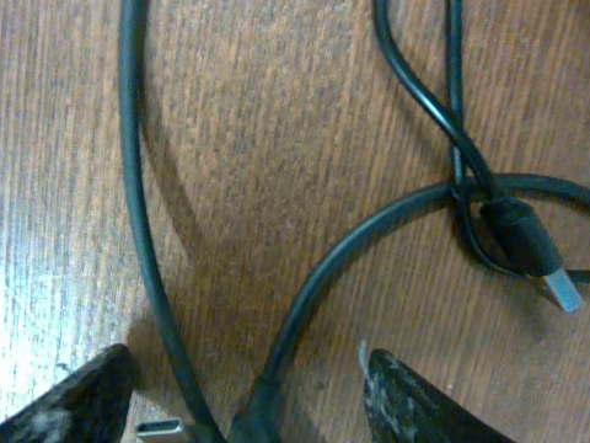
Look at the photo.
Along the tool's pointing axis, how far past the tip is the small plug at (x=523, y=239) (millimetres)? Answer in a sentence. Measured along the approach axis, the fingertips are short of the small plug at (x=523, y=239) by 7 millimetres.
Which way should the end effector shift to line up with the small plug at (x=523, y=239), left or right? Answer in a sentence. In this image, the small plug at (x=523, y=239) sits on the gripper's right.
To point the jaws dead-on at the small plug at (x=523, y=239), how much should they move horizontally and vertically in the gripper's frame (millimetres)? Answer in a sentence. The sideways and vertical offset from the gripper's axis to the small plug at (x=523, y=239) is 61 millimetres to the right and 31 millimetres up.
